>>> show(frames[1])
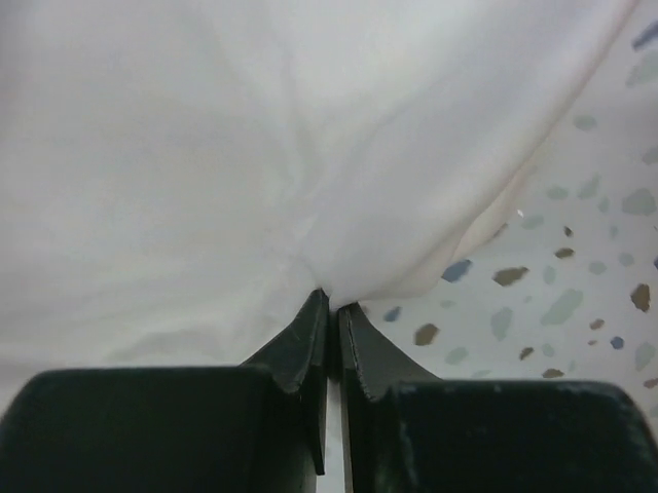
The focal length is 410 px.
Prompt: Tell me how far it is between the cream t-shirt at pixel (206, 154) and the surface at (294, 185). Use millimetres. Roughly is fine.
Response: 44 mm.

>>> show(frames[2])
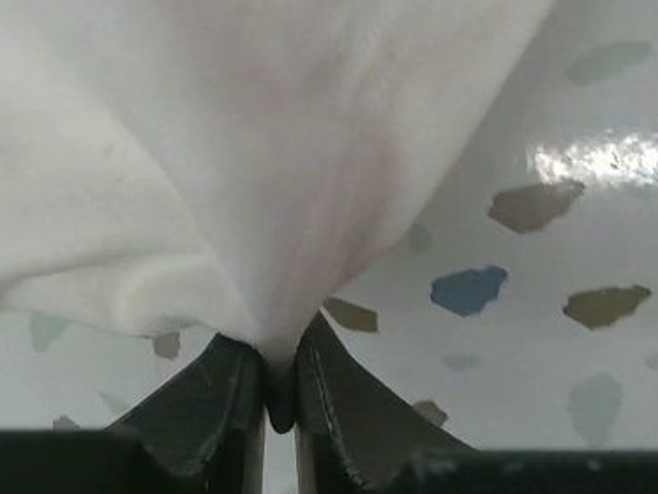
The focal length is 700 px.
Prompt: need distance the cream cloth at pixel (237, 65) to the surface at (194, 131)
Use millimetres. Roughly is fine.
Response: 17 mm.

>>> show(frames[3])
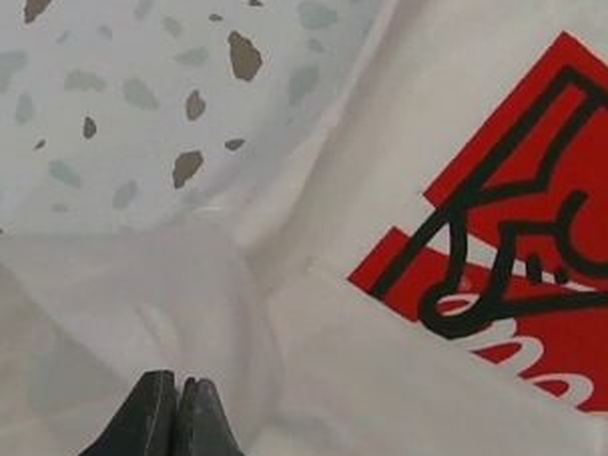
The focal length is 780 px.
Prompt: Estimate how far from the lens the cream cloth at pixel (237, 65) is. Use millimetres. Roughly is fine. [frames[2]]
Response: 150 mm.

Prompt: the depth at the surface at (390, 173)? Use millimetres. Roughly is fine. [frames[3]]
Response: 350 mm.

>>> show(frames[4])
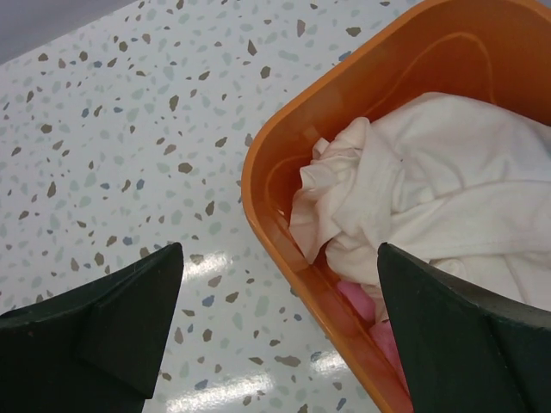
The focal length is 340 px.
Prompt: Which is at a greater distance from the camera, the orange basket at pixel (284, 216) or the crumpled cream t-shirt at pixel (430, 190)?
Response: The orange basket.

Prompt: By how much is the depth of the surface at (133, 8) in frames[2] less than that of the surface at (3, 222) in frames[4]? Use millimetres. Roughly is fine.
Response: 370 mm.

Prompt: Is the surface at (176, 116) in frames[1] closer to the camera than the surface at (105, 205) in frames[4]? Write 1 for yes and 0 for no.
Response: 1

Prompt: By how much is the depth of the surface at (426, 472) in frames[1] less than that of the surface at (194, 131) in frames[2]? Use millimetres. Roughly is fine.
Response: 122 mm.

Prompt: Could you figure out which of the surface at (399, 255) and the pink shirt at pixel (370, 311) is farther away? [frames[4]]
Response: The pink shirt at pixel (370, 311).

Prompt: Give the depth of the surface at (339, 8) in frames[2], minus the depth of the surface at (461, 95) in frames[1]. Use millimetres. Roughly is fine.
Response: -36 mm.

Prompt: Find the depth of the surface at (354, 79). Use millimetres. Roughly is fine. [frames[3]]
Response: 359 mm.

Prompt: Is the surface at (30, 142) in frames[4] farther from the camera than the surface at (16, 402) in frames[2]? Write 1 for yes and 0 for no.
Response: 1

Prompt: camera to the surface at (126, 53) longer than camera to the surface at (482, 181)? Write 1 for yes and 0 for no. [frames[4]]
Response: 1

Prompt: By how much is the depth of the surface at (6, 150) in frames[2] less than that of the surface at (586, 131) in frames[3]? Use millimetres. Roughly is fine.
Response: 207 mm.

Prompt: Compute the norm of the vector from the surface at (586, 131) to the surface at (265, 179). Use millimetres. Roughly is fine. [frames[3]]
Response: 144 mm.

